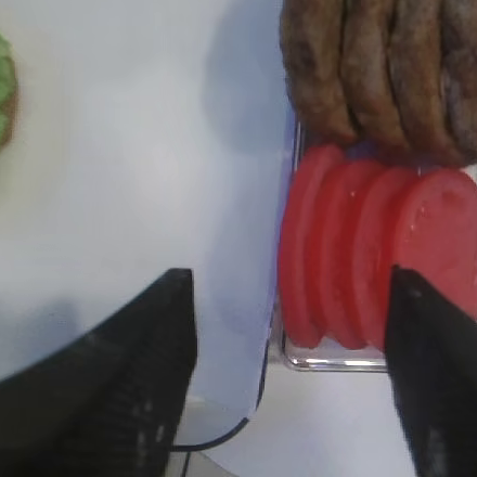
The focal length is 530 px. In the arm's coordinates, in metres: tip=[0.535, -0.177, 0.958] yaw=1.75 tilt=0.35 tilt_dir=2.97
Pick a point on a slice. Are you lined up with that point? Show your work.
Slice: at (321, 159)
Spot straight below the gripper: (256, 256)
Gap right in the picture ≈ 0.021 m
Gap up in the picture ≈ 0.045 m
Picture right, in the arm's axes = (cos(yaw), sin(yaw)) = (cos(1.75), sin(1.75)) = (-0.178, 0.984)
Picture up, in the arm's axes = (-sin(yaw), cos(yaw)) = (-0.984, -0.178)
Move = gap right * picture right + gap up * picture up = 0.021 * (-0.178, 0.984) + 0.045 * (-0.984, -0.178) = (-0.048, 0.013) m
New position = tip + move = (0.535, -0.177) + (-0.048, 0.013) = (0.487, -0.164) m
Distance to move = sqrt((-0.048)^2 + 0.013^2) = 0.050 m
Lined up (within 0.02 m)? 0.050 >= 0.02, so no
